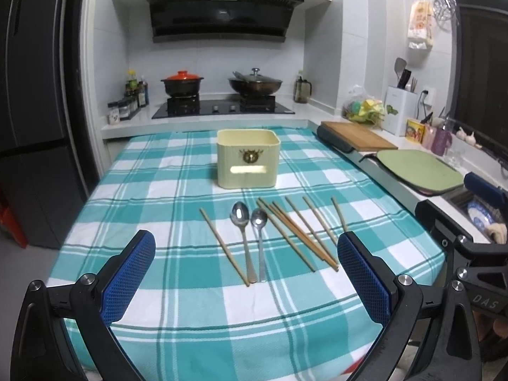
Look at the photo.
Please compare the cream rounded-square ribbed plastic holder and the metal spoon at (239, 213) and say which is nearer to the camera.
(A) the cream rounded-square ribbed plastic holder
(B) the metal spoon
B

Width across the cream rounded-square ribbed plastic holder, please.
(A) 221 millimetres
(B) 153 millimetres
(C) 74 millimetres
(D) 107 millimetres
B

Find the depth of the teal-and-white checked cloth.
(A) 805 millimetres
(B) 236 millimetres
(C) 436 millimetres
B

